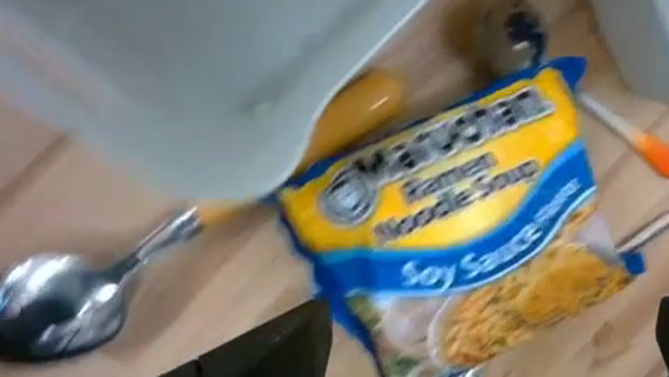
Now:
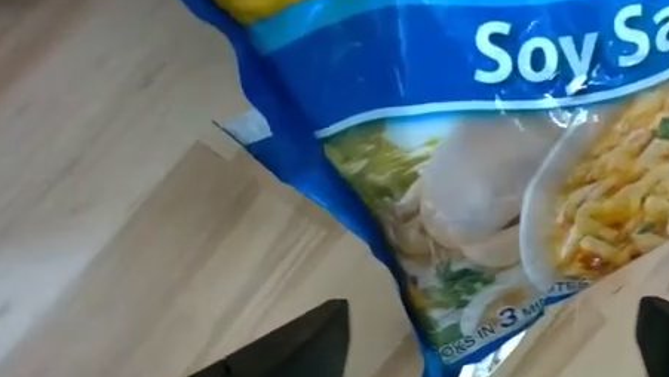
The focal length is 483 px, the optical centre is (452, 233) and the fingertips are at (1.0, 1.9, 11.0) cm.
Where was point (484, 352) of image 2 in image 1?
out of view
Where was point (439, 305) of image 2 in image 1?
[393, 372]
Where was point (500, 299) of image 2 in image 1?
[423, 373]
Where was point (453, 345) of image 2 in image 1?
out of view
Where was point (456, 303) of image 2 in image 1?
[401, 373]
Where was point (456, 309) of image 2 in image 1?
[401, 376]
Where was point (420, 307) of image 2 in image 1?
[386, 374]
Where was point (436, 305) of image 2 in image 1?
[392, 372]
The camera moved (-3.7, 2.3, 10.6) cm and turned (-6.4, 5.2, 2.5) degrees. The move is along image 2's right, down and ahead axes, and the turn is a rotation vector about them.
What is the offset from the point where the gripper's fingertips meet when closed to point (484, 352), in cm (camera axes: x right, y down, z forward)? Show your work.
Match in image 1: out of view, so can't triangulate
Depth by eye ≈ 10.1 cm
Right of the camera = (x - centre x) * depth / focal length = (484 - 452) * 10.1 / 483 = 0.7 cm
Down from the camera = (y - centre y) * depth / focal length = (352 - 233) * 10.1 / 483 = 2.5 cm
From the fingertips = (right, down, depth) - fingertips = (0.7, 2.5, 10.1) - (1.0, 1.9, 11.0) = (-0.3, 0.6, -0.9) cm
Between the fingers? yes
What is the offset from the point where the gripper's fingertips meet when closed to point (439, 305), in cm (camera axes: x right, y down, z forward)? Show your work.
Match in image 1: (393, 372)
Lens distortion: small
Without the rotation = (393, 372) rotated by (6.4, -5.2, -2.5) degrees = (355, 320)
Parallax in x = 355 - 439 = -84 px
Pixels from centre = 355 - 452 = -97 px
Depth = (focal length * move right - pixels from centre * move ahead) / parallax = (483 * (-3.7) - (-97) * 10.6) / (-84) = (-1787.1 - (-1028.2)) / (-84) = -758.9 / (-84) = 9.0 cm
Right of the camera = (x - centre x) * depth / focal length = (439 - 452) * 9.0 / 483 = -0.2 cm
Down from the camera = (y - centre y) * depth / focal length = (305 - 233) * 9.0 / 483 = 1.3 cm
From the fingertips = (right, down, depth) - fingertips = (-0.2, 1.3, 9.0) - (1.0, 1.9, 11.0) = (-1.2, -0.6, -2.0) cm
Between the fingers? maybe
